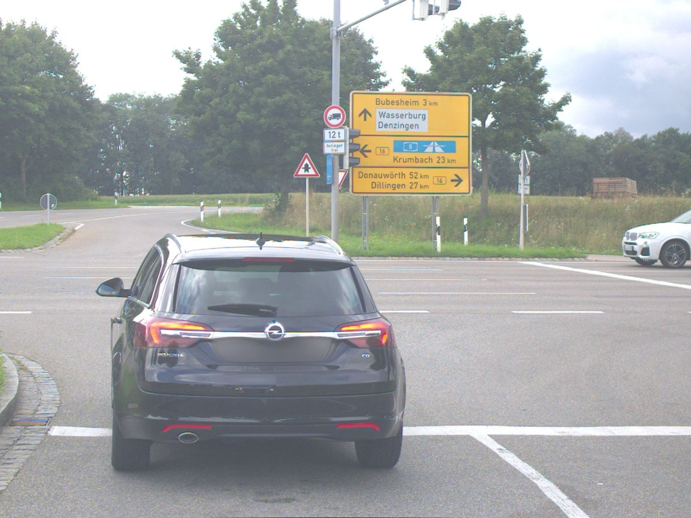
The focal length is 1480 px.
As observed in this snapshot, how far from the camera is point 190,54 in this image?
70665 millimetres

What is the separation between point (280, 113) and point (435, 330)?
48263 mm

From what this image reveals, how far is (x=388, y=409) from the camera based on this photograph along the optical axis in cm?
851

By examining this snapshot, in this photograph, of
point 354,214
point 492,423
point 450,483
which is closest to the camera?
point 450,483

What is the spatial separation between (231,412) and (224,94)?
204 ft

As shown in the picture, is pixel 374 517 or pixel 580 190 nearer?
pixel 374 517

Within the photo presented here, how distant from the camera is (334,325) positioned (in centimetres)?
848

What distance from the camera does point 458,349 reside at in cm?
1804

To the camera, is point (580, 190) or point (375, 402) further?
point (580, 190)

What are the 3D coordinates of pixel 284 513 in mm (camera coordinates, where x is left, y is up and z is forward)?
(328, -1358, 7952)

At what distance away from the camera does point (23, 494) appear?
329 inches

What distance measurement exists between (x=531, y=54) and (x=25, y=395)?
48.6 metres

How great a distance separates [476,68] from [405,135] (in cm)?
1650

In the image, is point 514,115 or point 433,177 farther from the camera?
point 514,115

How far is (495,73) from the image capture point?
184 ft

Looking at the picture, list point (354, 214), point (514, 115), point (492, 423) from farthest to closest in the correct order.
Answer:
point (354, 214) > point (514, 115) > point (492, 423)

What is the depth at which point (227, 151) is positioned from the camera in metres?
70.7

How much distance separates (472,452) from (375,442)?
1.85m

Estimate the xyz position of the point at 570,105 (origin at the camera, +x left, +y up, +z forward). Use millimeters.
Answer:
(-8870, 6016, 58537)

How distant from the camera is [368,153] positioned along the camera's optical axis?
132ft

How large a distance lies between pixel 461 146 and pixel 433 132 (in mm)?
870

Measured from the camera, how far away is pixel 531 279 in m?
31.0

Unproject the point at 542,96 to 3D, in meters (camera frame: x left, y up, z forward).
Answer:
(-7.53, 6.16, 56.63)
